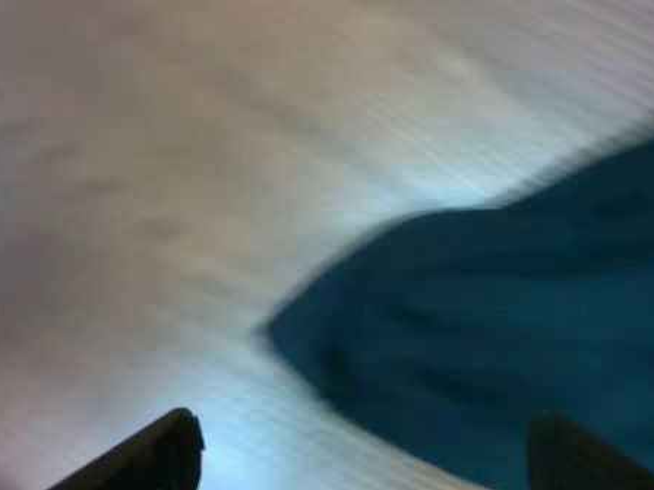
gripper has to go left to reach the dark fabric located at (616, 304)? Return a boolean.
False
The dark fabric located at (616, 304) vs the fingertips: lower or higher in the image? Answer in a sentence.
In the image, the dark fabric located at (616, 304) appears higher than the fingertips.
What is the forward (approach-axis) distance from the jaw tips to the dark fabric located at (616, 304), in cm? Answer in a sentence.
The approach-axis offset between the TCP and the dark fabric located at (616, 304) is 14.4 cm.
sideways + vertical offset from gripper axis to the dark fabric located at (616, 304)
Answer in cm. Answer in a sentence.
Aligning the claw with the dark fabric located at (616, 304) in the gripper's own frame takes 13.1 cm right and 5.2 cm down.
